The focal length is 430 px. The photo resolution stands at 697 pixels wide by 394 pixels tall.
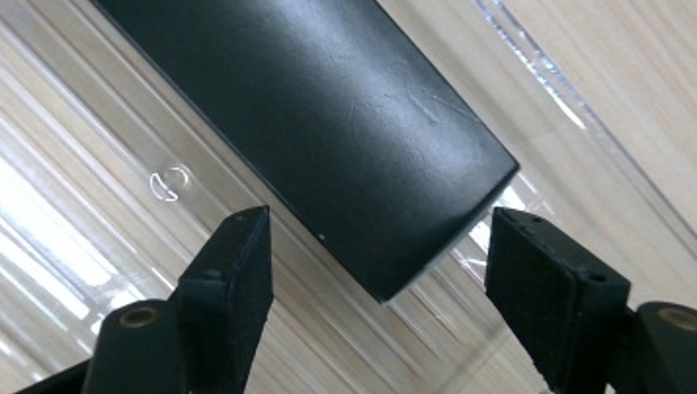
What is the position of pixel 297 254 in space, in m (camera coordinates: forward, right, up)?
(0.152, -0.018, -0.021)

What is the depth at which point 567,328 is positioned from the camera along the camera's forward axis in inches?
2.85

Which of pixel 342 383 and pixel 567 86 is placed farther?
pixel 567 86

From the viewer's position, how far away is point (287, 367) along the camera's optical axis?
150 mm

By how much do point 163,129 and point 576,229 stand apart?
16.2 centimetres

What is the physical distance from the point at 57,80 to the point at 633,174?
22.1 cm

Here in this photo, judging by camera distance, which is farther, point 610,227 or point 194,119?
point 610,227

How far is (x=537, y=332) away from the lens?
0.266 feet

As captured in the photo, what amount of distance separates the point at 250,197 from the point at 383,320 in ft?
0.217

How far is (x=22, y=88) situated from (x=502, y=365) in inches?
7.79

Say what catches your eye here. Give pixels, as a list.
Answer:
- black box (301, 102)

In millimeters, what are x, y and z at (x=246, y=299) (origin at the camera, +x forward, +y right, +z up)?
(78, -19, -19)

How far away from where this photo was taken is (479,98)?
167 mm

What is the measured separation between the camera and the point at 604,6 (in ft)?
0.587

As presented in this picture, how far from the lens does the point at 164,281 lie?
14.4cm

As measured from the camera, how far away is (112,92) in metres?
0.144

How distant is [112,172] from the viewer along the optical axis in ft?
0.470
